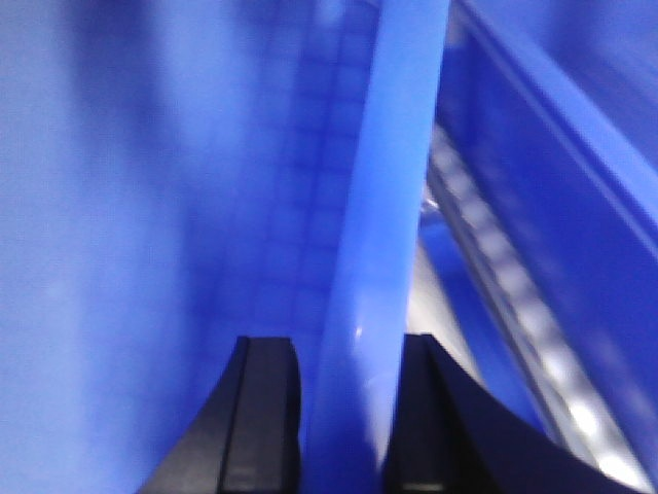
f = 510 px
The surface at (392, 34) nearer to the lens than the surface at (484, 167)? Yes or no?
yes
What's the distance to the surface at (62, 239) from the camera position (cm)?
27.0 cm
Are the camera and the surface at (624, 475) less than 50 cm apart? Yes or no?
yes
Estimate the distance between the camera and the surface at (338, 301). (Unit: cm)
12.1 cm
